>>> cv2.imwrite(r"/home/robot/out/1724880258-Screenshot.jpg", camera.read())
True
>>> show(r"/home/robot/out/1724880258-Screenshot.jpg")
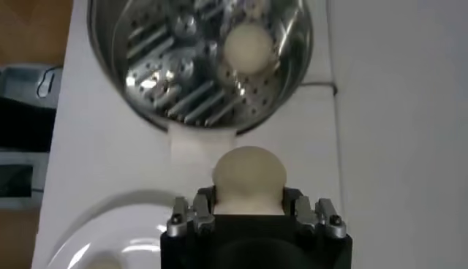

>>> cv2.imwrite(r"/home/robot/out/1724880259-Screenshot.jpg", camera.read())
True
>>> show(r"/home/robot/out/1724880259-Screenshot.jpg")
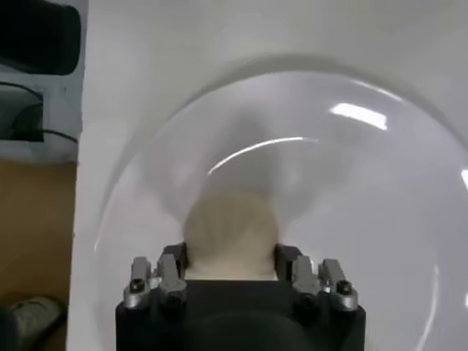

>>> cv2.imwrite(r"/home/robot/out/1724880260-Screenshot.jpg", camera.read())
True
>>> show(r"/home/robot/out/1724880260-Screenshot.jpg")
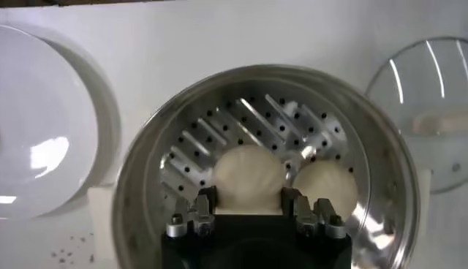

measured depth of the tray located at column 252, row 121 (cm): 28.6
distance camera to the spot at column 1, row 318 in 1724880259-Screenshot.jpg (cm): 86.7
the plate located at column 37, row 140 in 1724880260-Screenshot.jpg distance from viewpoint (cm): 41.8
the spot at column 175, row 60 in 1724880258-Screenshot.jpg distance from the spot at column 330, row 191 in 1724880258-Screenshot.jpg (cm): 41.9
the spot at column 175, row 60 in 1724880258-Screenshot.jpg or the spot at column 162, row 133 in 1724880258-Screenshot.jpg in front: spot at column 175, row 60 in 1724880258-Screenshot.jpg
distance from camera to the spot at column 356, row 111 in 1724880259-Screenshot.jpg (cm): 25.1
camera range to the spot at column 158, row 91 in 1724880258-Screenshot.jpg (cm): 35.8
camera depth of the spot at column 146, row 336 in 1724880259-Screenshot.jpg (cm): 12.6
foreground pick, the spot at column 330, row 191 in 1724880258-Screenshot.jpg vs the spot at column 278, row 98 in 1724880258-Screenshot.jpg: spot at column 278, row 98 in 1724880258-Screenshot.jpg
